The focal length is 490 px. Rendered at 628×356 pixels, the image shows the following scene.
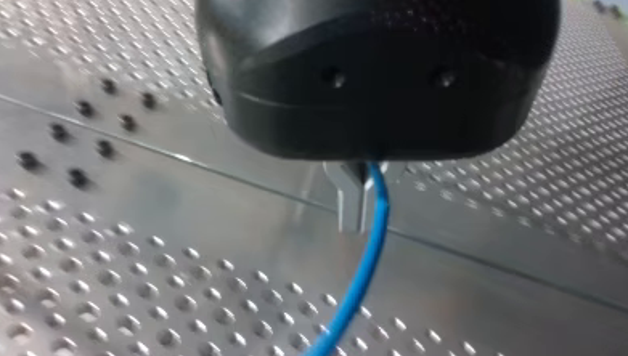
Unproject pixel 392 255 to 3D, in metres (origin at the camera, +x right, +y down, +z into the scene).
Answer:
(0.050, 0.050, 0.308)

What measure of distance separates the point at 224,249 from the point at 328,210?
0.255ft

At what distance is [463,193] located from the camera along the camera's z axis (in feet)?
1.22

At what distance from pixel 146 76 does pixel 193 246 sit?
17.0 cm

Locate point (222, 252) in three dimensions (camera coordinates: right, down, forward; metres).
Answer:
(-0.052, 0.043, 0.279)

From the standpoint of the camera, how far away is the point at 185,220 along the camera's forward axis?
28.9 cm

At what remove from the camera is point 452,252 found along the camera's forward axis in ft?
1.06

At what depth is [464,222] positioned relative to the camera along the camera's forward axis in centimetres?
34.8

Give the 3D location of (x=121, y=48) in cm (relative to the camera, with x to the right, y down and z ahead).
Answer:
(-15.5, -10.4, 40.1)

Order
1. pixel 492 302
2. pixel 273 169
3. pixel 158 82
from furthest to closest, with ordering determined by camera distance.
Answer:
1. pixel 158 82
2. pixel 273 169
3. pixel 492 302

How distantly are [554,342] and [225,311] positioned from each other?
0.642 ft

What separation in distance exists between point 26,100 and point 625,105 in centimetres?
59.9

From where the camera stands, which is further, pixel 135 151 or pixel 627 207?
pixel 627 207

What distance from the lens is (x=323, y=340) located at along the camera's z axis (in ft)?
0.81

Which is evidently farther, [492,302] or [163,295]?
[492,302]

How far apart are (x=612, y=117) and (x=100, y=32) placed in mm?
517

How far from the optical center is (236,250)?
282mm

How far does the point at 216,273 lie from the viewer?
0.27 m

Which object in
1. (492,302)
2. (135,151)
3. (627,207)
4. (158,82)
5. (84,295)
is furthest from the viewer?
(627,207)

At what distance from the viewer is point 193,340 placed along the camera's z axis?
23.6 cm

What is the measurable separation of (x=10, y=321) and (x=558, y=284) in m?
0.32

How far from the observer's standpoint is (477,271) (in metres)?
0.32

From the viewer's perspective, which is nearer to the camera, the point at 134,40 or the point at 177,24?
the point at 134,40
